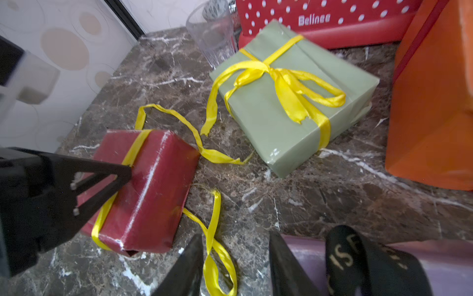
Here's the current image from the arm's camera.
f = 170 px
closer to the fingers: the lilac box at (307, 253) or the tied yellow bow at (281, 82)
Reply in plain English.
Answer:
That would be the lilac box.
